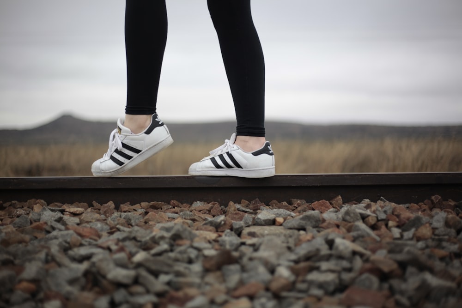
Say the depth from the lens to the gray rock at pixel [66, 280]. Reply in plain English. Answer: The gray rock at pixel [66, 280] sits about 4.3 feet away.
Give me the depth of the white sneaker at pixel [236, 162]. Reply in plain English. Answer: Around 6.2 feet.
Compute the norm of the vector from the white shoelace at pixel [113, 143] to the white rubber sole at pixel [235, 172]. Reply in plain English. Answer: Close to 1.3 feet.
